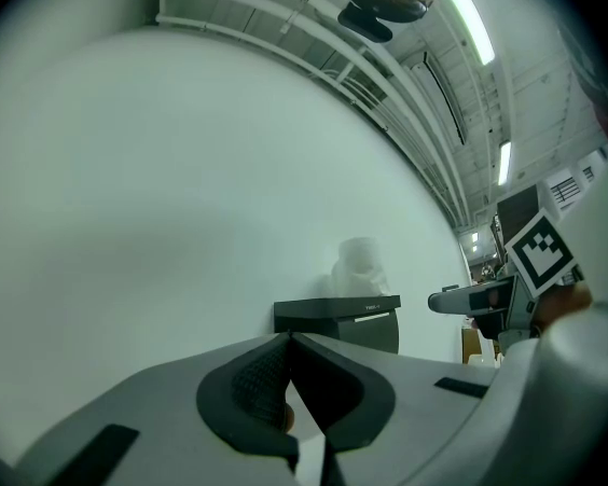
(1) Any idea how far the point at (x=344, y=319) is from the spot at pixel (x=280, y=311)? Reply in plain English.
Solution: Roughly 0.087m in a straight line.
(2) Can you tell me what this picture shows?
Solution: A fisheye view past dark gripper fingers shows a plain pale wall, a dark boxy object with a translucent item by it, another gripper bearing a square marker, and a ceiling with pipes and bright lights.
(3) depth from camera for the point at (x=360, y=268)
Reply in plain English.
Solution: It's 0.231m away.
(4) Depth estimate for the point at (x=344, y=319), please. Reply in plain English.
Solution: The camera is 0.156m from the point at (x=344, y=319).
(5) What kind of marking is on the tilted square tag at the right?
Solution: It has a blocky black-and-white pattern, like a fiducial marker, with a white border.
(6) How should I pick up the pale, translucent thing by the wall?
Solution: Grip it gently around its sides, since it looks light and may be easy to crush.
